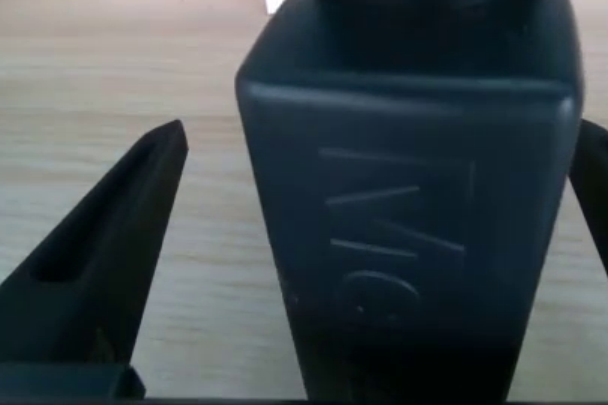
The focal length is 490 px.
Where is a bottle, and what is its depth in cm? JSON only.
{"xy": [410, 74], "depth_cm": 5.0}
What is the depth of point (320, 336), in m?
0.076
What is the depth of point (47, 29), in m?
0.348
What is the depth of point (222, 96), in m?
0.249
